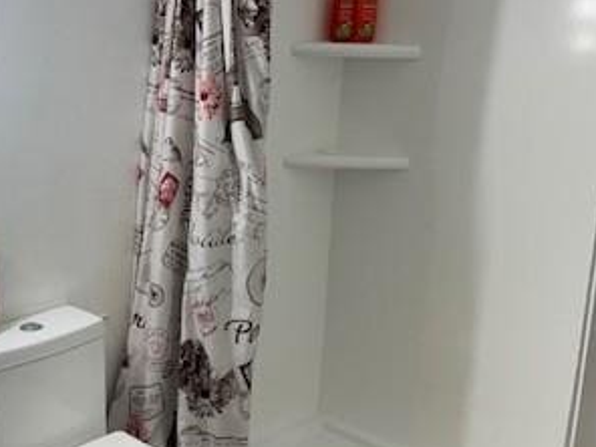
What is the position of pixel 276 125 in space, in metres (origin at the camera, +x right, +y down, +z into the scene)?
(-0.07, -0.30, 2.81)

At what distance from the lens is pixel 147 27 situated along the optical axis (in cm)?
245

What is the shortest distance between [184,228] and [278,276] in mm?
575

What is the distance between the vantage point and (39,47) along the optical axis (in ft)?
7.19

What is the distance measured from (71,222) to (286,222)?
80cm

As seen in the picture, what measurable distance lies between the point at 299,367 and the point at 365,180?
69 cm

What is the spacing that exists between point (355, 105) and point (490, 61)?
1.55ft

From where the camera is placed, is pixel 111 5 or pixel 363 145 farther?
pixel 363 145

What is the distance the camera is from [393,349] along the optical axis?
3069mm

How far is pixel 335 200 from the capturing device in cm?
309

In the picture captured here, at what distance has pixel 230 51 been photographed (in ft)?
7.60

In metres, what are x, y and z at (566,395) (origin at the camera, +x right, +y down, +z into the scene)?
(0.77, 0.50, 2.76)

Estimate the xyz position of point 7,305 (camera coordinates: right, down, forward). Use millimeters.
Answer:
(-749, 211, 2263)

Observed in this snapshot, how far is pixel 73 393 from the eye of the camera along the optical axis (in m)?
2.26

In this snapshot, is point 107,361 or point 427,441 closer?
point 107,361

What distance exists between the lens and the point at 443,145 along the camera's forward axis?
283 centimetres

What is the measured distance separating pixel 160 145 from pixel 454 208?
0.96 meters

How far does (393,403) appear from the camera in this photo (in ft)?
10.2

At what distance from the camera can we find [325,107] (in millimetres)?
2976

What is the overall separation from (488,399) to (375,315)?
445 mm

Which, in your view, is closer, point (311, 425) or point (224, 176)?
point (224, 176)
